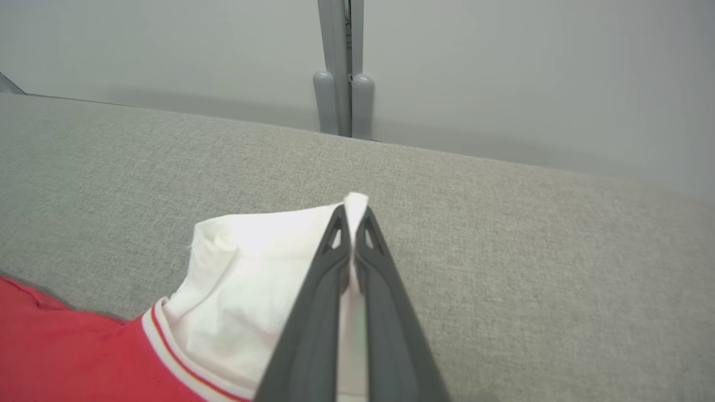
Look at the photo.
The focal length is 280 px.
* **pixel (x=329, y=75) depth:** 18.0 in
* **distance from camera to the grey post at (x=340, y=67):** 17.7 in
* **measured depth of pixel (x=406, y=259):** 6.8 in
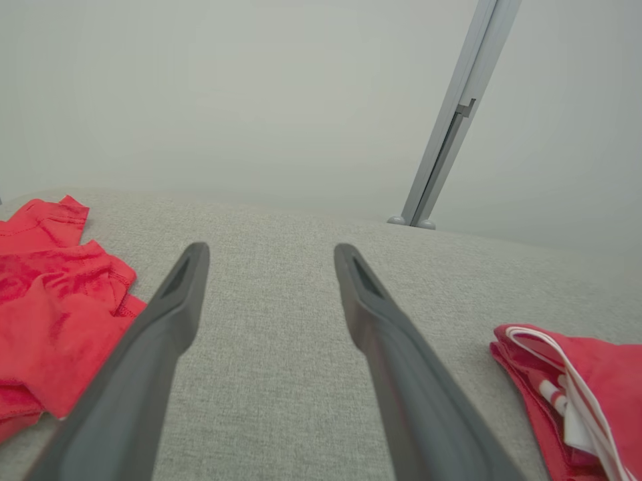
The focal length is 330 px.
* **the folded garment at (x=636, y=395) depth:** 8.1 in
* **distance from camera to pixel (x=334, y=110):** 24.3 in
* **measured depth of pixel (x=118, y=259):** 9.9 in
